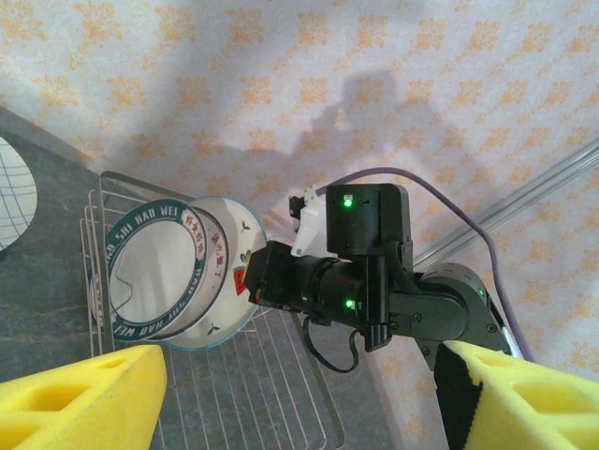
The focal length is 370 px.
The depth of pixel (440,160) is 75 cm.
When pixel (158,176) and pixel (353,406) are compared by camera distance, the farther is pixel (353,406).
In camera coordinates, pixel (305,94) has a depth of 59 cm.
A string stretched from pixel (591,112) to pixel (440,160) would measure 31 cm.
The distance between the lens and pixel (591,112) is 73 cm.
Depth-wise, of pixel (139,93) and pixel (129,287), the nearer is pixel (129,287).
